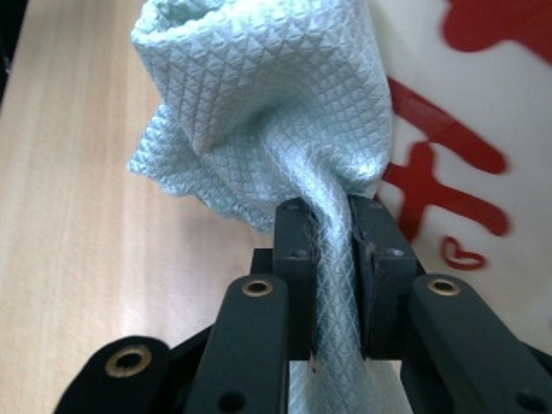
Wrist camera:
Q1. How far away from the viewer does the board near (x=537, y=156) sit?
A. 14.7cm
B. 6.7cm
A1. B

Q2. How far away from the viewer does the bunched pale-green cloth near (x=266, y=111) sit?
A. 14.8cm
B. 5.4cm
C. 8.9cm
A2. C

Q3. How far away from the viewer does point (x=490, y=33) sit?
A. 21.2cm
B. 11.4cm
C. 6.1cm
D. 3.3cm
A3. C

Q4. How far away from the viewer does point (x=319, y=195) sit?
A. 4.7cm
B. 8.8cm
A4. B

